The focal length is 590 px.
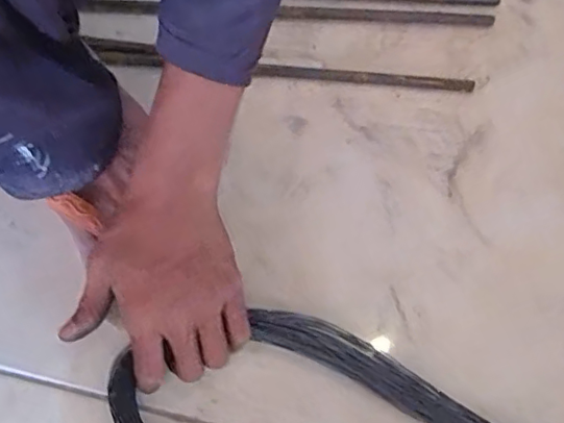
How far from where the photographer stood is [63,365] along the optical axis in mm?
385

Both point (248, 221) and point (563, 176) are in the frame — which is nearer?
point (248, 221)

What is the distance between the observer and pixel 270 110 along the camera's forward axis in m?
0.486

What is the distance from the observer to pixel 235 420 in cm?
37.7

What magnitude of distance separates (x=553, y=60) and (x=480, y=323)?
247 mm

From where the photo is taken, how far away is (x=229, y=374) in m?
0.391

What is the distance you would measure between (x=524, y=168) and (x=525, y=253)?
7.4cm

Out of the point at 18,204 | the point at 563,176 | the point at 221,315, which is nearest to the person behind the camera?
the point at 221,315

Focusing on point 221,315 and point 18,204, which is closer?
point 221,315

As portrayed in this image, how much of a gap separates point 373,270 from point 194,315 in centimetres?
14.8

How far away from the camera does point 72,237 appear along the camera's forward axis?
40.9 cm

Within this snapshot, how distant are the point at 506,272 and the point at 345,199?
128mm

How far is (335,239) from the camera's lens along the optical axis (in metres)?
0.444

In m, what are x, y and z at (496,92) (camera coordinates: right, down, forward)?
(0.173, -0.093, 0.515)

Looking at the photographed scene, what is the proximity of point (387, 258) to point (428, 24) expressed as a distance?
21.6 cm

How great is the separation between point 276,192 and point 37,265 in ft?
0.606

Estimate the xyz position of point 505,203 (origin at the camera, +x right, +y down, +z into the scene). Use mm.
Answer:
(169, -3, 469)

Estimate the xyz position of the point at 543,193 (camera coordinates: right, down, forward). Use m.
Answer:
(0.201, -0.011, 0.478)

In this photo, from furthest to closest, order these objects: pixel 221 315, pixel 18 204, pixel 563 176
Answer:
pixel 563 176 → pixel 18 204 → pixel 221 315

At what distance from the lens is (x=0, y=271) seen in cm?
41.6

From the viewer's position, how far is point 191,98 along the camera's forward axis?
0.332m

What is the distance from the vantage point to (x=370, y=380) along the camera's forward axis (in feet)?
1.259
